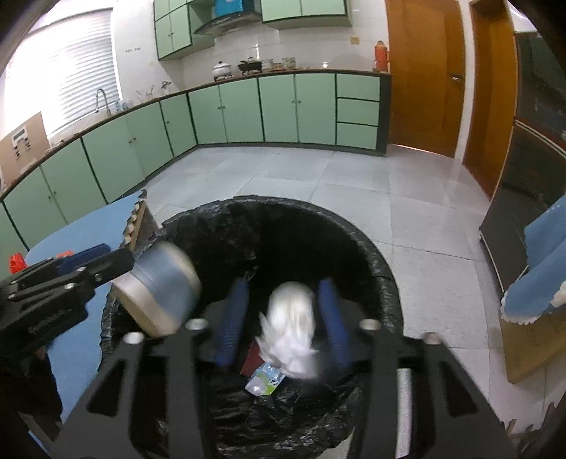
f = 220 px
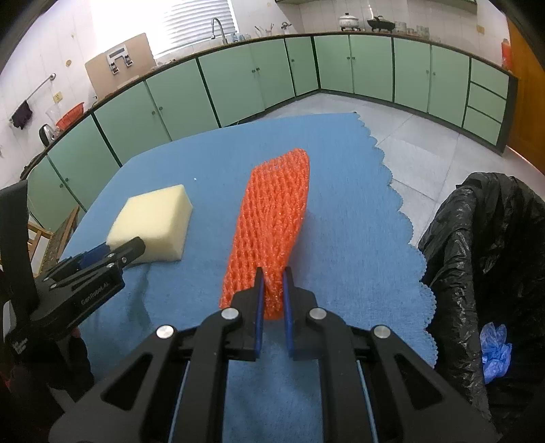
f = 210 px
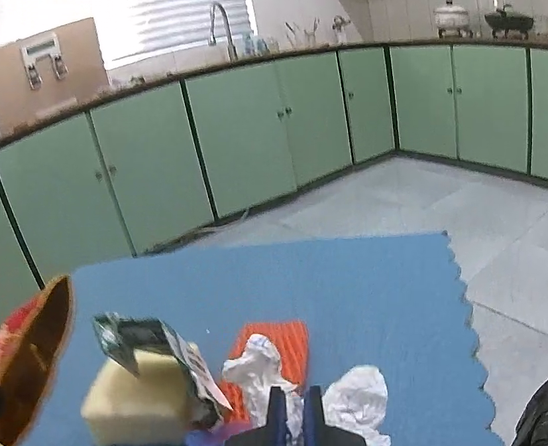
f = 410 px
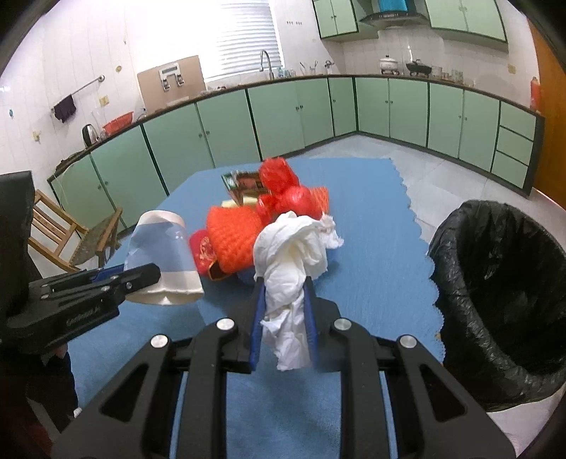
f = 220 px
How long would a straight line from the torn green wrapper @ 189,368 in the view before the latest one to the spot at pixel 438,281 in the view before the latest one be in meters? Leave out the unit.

0.265

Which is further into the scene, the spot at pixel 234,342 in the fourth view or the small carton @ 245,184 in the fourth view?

small carton @ 245,184 in the fourth view

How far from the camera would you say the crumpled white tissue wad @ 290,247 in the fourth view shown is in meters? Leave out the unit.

0.119

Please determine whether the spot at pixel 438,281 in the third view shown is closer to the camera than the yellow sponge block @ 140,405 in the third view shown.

no

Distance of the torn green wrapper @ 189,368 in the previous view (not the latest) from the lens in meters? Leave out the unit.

0.231

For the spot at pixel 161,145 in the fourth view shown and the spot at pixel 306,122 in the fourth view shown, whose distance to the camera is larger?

spot at pixel 306,122 in the fourth view shown

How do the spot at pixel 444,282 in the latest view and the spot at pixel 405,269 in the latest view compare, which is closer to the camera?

spot at pixel 444,282 in the latest view

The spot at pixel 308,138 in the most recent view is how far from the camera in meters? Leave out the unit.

1.941

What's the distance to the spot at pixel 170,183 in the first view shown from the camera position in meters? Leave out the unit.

1.635

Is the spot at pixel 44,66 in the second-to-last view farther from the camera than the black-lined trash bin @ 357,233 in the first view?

yes

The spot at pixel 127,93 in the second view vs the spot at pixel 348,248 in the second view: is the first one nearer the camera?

no

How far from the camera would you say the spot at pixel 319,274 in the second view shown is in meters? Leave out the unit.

0.149

